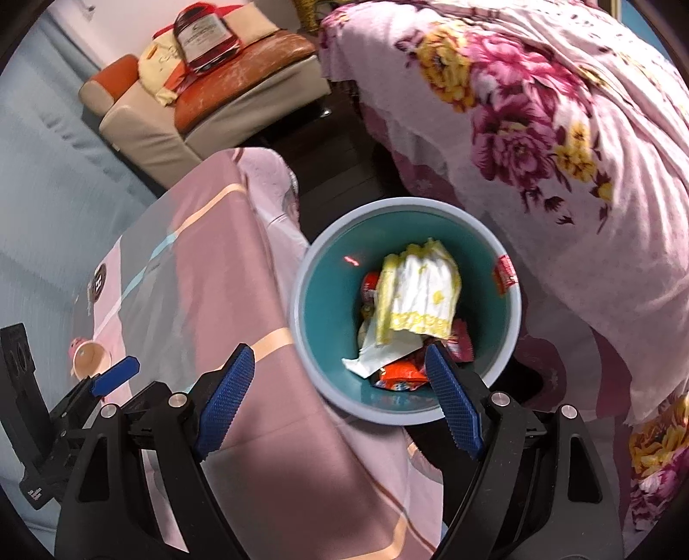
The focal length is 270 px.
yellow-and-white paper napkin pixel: x=420, y=297
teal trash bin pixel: x=327, y=275
